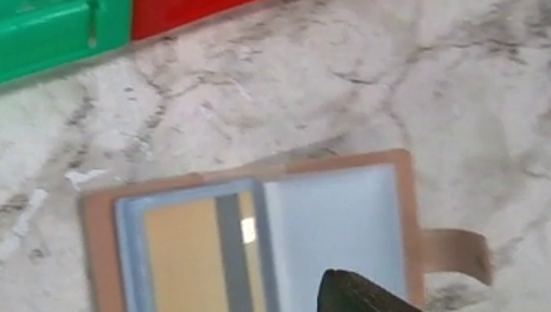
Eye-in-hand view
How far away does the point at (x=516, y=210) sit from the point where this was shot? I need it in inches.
16.7
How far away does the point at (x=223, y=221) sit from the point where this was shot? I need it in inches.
12.5
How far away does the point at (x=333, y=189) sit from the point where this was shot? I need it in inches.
12.9
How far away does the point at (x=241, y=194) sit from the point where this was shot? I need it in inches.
12.7
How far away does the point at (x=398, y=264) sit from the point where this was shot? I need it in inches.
13.1
